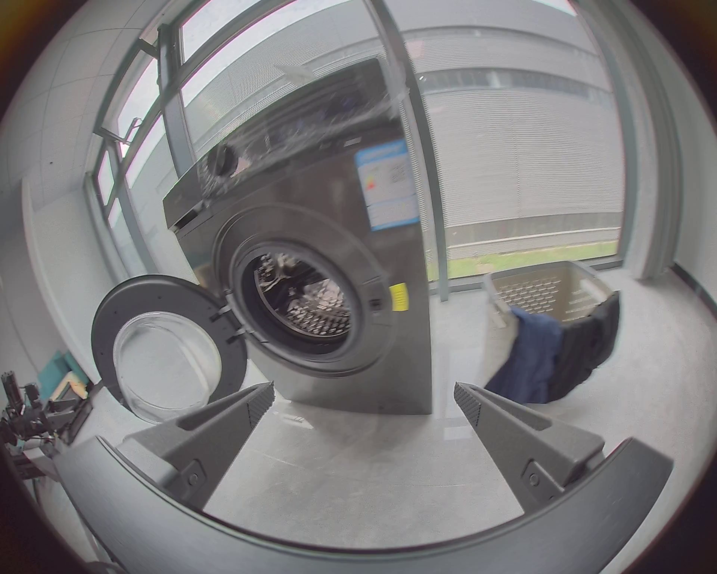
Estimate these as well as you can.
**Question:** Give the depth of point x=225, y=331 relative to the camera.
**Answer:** I'd estimate 442 millimeters.

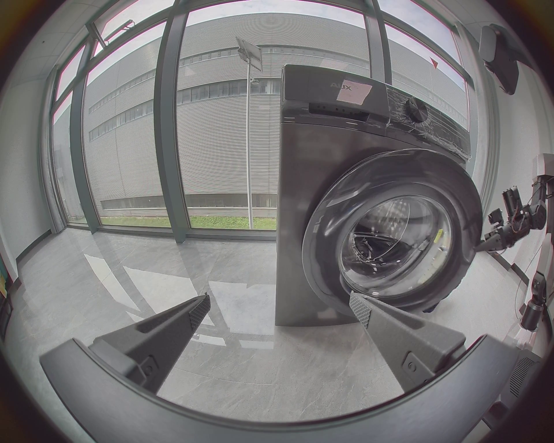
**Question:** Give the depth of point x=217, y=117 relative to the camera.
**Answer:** I'd estimate 856 millimeters.

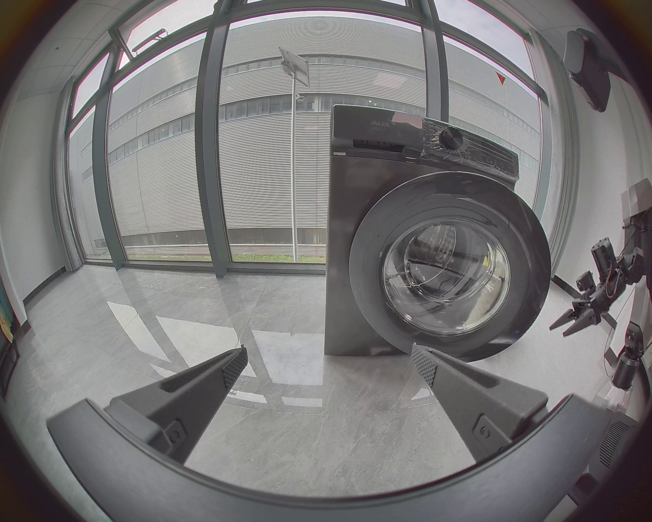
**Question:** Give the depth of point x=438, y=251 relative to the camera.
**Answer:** I'd estimate 454 millimeters.

